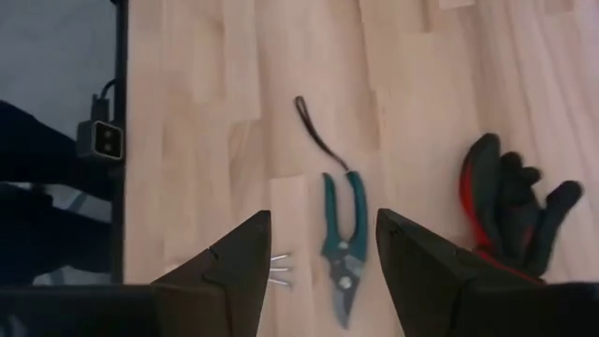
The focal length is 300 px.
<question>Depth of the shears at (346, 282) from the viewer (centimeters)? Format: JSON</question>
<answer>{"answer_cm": 32.1}</answer>
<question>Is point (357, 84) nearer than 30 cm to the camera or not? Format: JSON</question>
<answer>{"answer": false}</answer>
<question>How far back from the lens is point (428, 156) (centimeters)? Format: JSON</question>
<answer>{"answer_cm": 34.0}</answer>
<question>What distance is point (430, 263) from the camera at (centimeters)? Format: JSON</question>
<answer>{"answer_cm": 7.0}</answer>
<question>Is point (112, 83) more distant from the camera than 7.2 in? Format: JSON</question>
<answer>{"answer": true}</answer>
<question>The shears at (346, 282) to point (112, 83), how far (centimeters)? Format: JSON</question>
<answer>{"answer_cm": 42.0}</answer>
